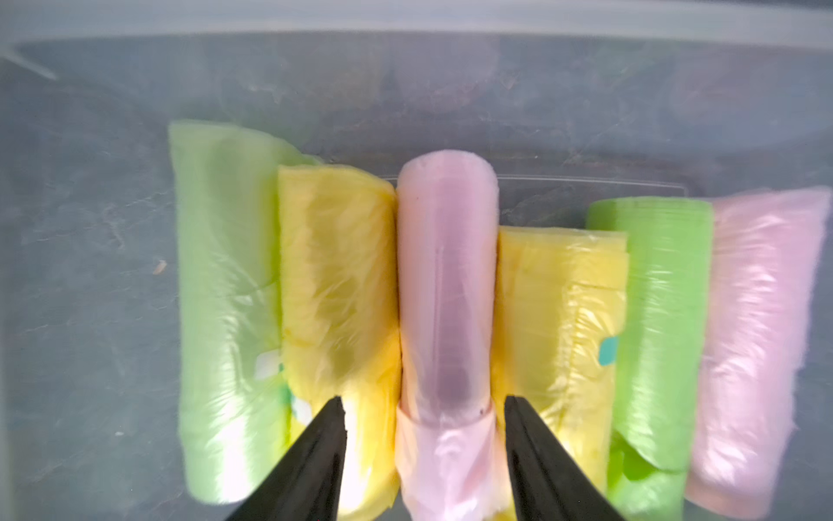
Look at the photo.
When a scanner sweeps this picture from top to bottom, does it reach the yellow roll at pixel (342, 355) later than the green roll at pixel (669, 225)?
yes
If you scanned the image starting at its right edge, which would you reach last, the pink roll at pixel (447, 446) or the green roll at pixel (669, 225)?
the pink roll
If the arm swaps the places of the yellow roll at pixel (342, 355) and the green roll at pixel (669, 225), which way does the green roll at pixel (669, 225) travel in the image, right or left?
left
Scanning the photo bottom row first and moving up, which gets encountered earlier, the green roll at pixel (669, 225) or the pink roll at pixel (447, 446)?
the pink roll
